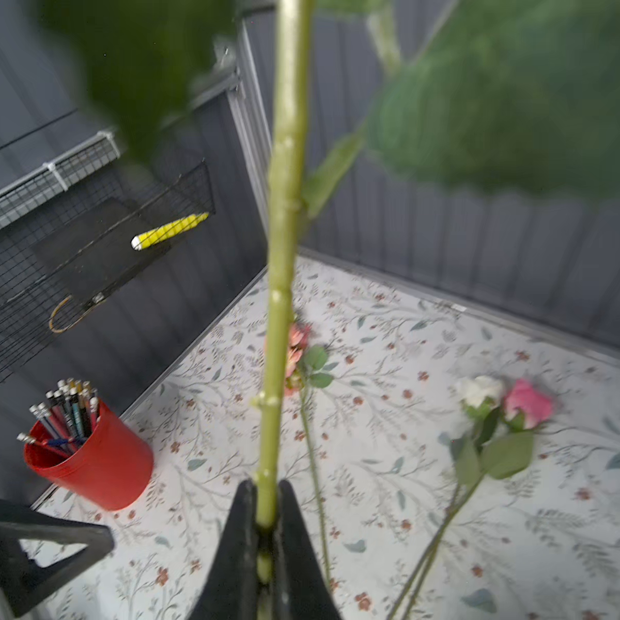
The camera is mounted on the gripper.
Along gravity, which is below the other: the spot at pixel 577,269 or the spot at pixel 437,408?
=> It's the spot at pixel 437,408.
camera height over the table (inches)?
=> It's 20.1 in up.
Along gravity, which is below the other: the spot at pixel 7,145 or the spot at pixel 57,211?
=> The spot at pixel 57,211 is lower.
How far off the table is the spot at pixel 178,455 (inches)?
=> It's 0.0 in up.
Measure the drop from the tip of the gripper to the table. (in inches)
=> The drop is 16.2 in.
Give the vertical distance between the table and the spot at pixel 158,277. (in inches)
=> It's 5.3 in up.
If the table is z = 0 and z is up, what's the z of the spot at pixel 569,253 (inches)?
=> Its height is 4.7 in.
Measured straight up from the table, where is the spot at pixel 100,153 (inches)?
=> It's 14.3 in up.
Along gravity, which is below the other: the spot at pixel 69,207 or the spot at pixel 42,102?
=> It's the spot at pixel 69,207.
